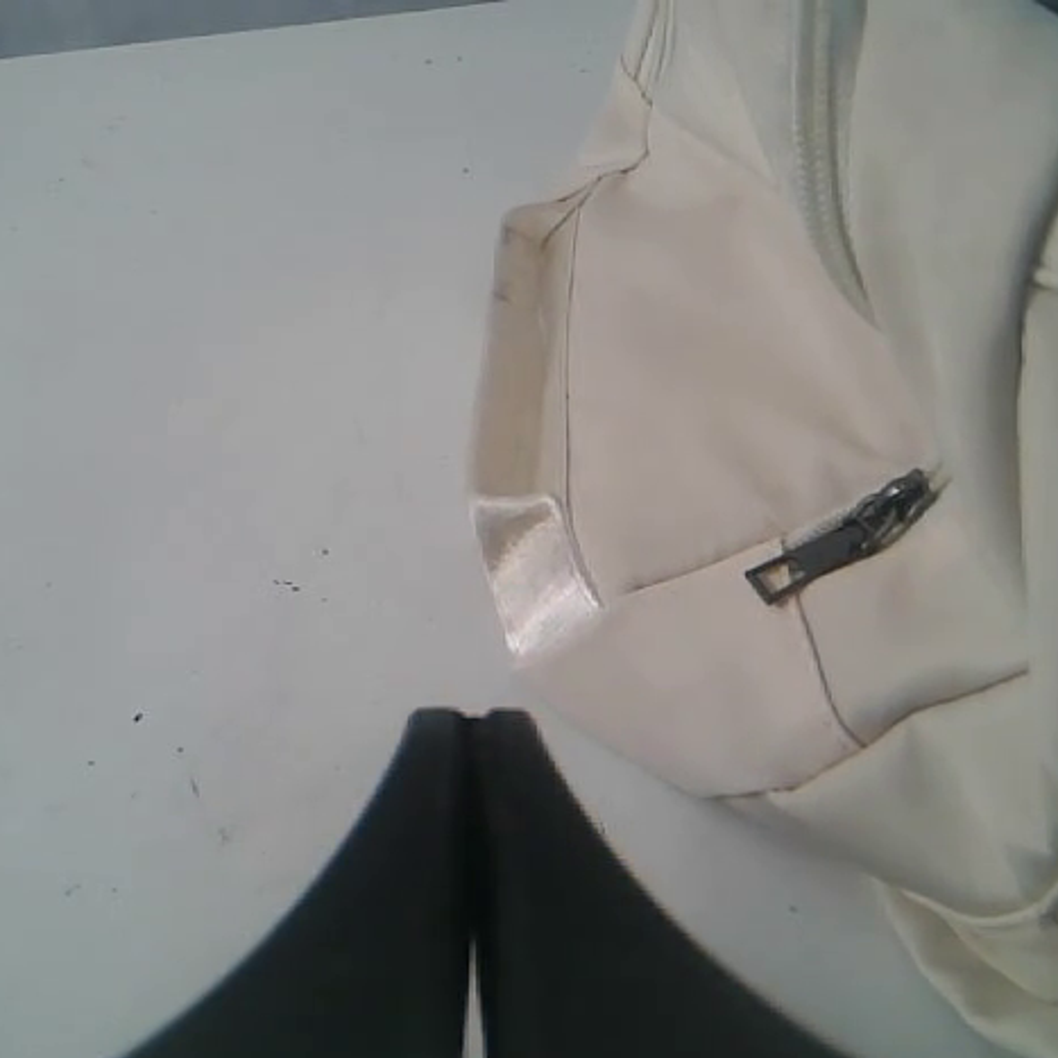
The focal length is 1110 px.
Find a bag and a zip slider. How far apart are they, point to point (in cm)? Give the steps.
Bag: at (828, 447), depth ≈ 24.8 cm
Zip slider: at (877, 522), depth ≈ 22.7 cm
Difference across the image ≈ 1.6 cm
Depth difference = 24.8 - 22.7 = 2.1 cm
Total distance = sqrt(difference across the image^2 + depth difference^2) = sqrt(1.6^2 + 2.1^2) = 2.6 cm
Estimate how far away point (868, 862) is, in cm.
21.7
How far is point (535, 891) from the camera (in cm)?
8.1
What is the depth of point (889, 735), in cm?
20.5
